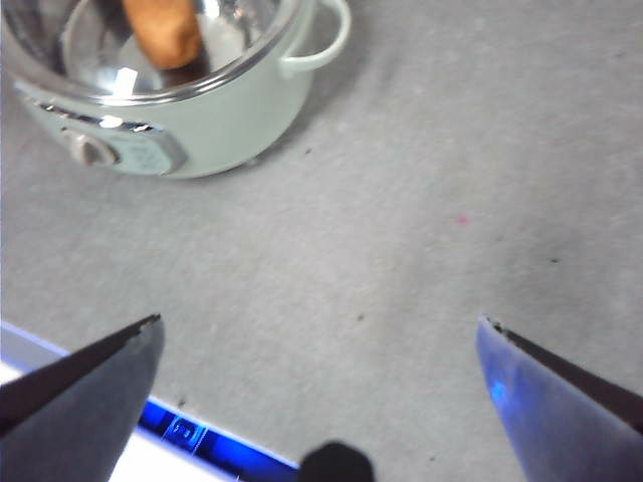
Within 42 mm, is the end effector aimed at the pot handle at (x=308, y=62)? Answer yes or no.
No.
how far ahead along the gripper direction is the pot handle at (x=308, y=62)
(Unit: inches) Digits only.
9.2
